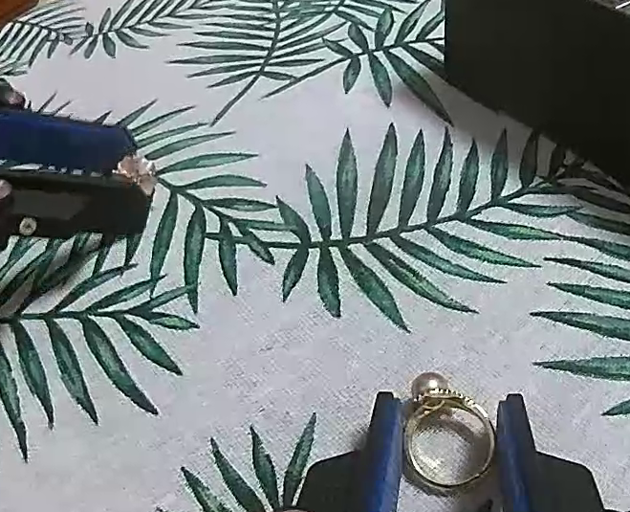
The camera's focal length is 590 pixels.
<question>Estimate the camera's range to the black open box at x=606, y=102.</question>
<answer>0.156 m</answer>
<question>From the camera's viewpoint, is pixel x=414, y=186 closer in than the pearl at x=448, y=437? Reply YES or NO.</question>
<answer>NO</answer>
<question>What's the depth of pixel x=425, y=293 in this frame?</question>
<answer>0.153 m</answer>
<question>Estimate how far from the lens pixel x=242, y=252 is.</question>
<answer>0.172 m</answer>
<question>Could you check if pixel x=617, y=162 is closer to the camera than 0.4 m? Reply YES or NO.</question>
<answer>YES</answer>
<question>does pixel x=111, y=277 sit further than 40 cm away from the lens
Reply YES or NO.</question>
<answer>NO</answer>
